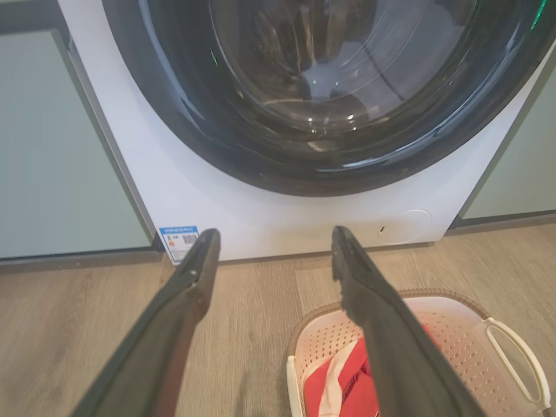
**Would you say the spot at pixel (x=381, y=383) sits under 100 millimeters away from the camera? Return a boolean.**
true

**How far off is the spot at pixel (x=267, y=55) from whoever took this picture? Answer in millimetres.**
348

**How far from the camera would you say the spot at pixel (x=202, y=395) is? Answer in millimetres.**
463

